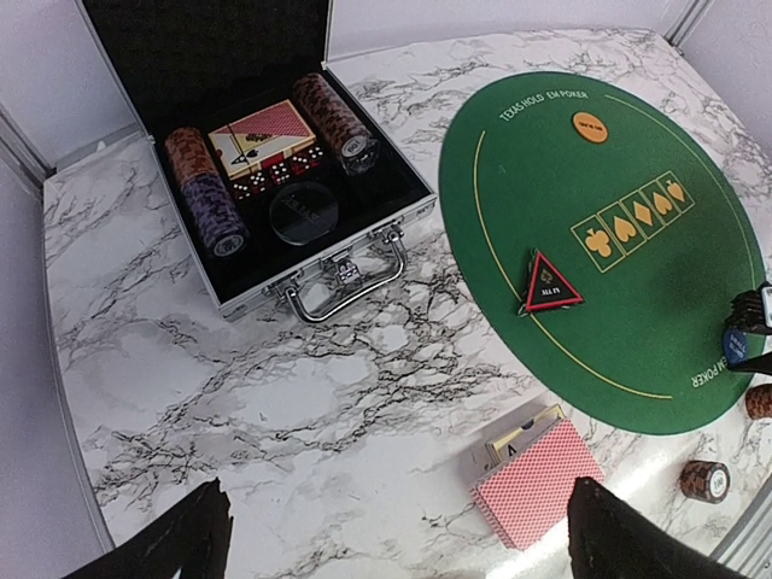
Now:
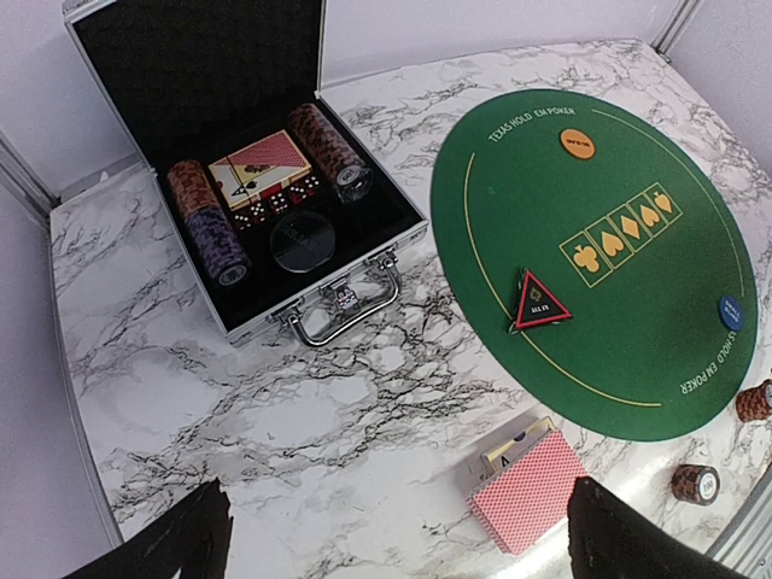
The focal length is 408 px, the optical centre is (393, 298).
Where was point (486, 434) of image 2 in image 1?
[492, 422]
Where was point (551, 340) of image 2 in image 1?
[562, 325]
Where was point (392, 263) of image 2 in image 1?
[397, 237]
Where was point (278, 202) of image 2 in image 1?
[279, 171]
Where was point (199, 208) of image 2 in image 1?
[197, 175]
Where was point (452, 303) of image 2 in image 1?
[460, 282]
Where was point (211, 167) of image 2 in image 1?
[211, 135]
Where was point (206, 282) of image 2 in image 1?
[201, 252]
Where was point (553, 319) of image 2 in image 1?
[563, 302]
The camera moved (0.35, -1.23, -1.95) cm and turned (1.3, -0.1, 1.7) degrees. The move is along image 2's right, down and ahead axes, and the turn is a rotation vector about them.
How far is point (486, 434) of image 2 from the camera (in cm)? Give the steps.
Same point in image 1: (492, 422)
Lens distortion: too large to triangulate
Estimated depth ≈ 32.8 cm
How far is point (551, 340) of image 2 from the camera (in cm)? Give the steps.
Same point in image 1: (562, 325)
Lens distortion: too large to triangulate
Estimated depth ≈ 36.3 cm
